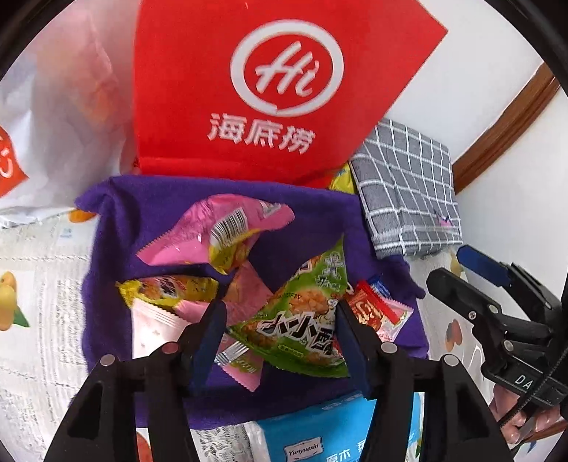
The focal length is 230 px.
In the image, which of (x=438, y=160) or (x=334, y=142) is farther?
(x=438, y=160)

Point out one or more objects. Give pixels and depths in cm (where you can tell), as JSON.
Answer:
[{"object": "blue tissue pack", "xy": [319, 432], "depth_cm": 10.3}, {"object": "purple cloth", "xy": [136, 218], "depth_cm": 17.9}, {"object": "red paper bag", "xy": [246, 65], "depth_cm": 12.6}, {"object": "white plastic bag", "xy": [64, 119]}, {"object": "folded grey checked cloth", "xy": [407, 197], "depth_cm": 29.9}, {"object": "pink packet", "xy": [216, 234], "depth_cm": 13.4}]

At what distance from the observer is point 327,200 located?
0.263m

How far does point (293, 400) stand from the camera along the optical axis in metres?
0.137

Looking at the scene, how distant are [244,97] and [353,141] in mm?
123

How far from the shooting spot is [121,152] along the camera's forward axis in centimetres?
17.7

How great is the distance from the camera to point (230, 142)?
0.619 ft

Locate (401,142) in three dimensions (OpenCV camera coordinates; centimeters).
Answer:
(21.0, -16.1, 34.1)

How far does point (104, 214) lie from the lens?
5.83 inches

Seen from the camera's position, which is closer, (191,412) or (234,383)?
(191,412)

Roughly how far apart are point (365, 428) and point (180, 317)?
157 mm

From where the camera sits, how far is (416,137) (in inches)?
14.02

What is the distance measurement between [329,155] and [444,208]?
330mm

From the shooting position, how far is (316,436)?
10.1 centimetres

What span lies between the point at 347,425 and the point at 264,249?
0.177m

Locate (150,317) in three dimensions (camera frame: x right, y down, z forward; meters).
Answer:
(-0.079, 0.050, 0.110)

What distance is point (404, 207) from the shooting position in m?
0.277

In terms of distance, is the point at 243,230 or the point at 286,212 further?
the point at 286,212
